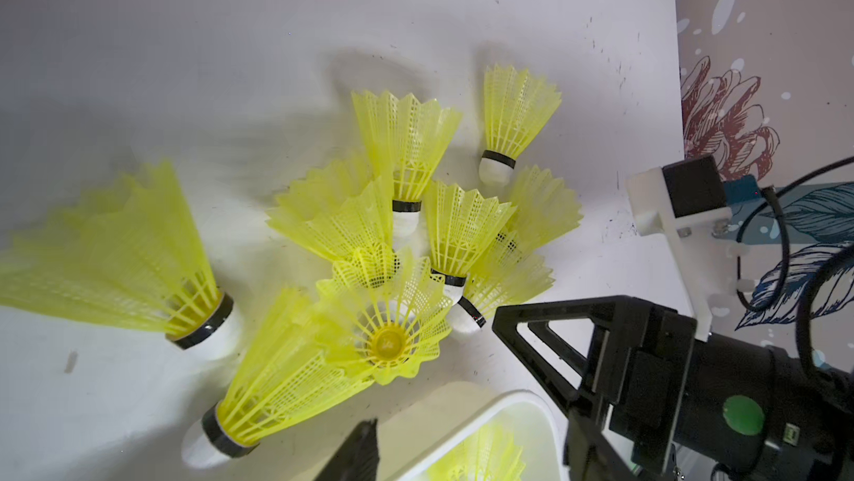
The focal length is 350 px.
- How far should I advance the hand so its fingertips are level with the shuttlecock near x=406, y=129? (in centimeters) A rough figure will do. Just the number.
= 13
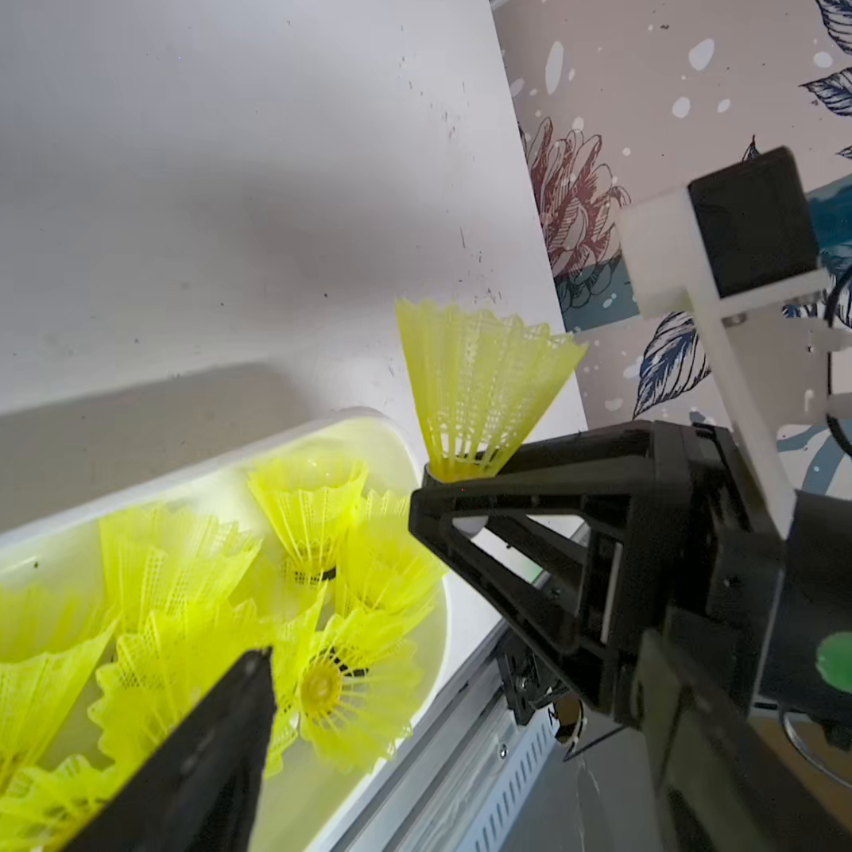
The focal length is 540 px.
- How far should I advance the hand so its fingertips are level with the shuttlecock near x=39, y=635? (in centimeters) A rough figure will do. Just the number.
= 8
